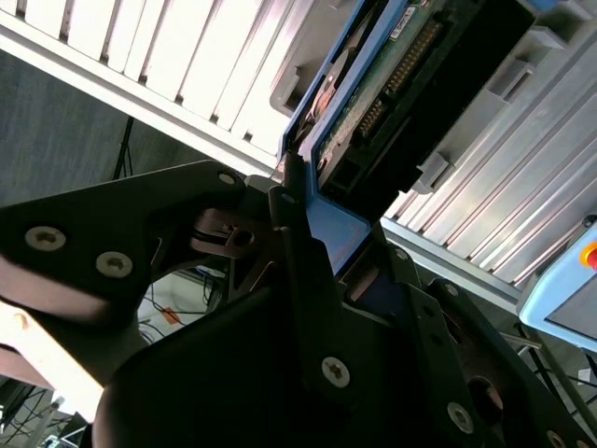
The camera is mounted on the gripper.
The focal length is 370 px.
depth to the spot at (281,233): 9.5cm
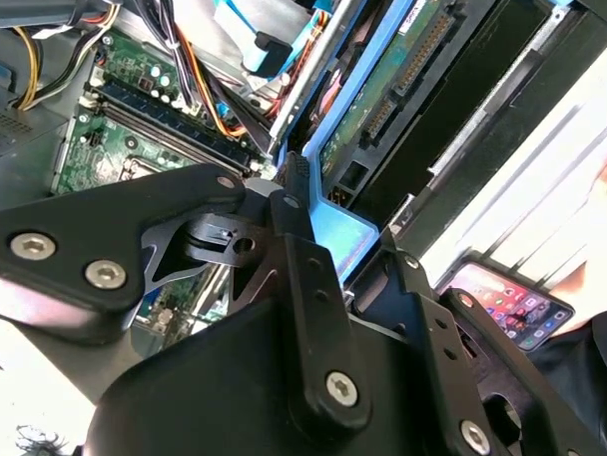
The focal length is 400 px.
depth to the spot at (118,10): 28.9cm
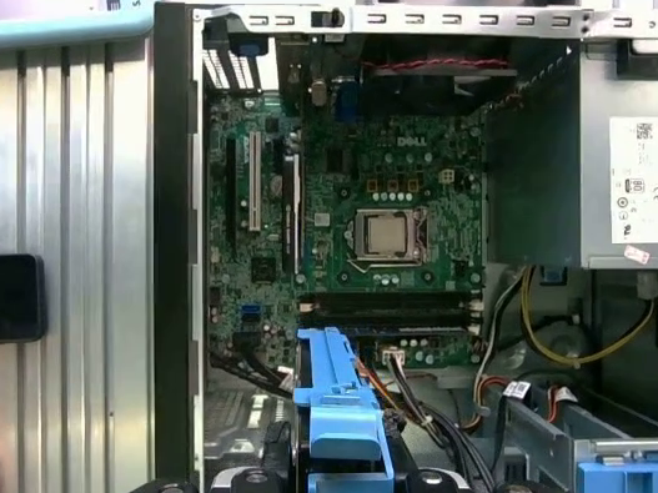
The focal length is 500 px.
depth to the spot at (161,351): 27.5cm
